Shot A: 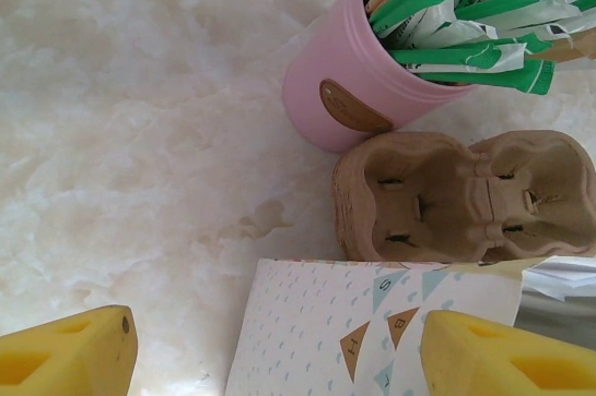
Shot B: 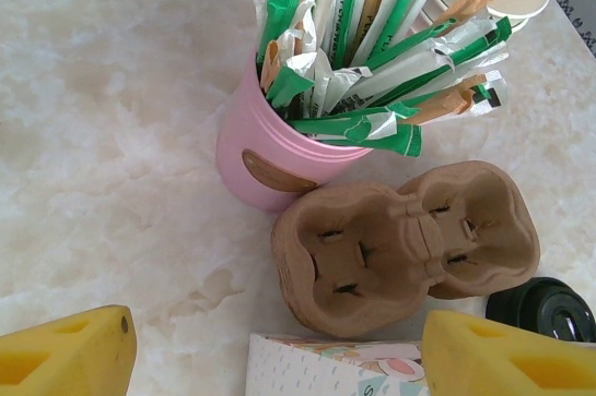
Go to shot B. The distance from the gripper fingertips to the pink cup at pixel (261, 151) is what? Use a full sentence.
The gap from the gripper tips to the pink cup at pixel (261, 151) is around 20.0 centimetres.

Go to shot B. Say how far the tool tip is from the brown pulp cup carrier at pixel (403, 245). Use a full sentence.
The separation between the fingertips and the brown pulp cup carrier at pixel (403, 245) measures 24.8 centimetres.

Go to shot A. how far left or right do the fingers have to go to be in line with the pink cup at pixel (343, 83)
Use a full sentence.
The side offset from the fingertips to the pink cup at pixel (343, 83) works out to 4.2 centimetres right.

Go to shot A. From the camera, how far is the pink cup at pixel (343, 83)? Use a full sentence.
The pink cup at pixel (343, 83) is at a depth of 27.8 centimetres.

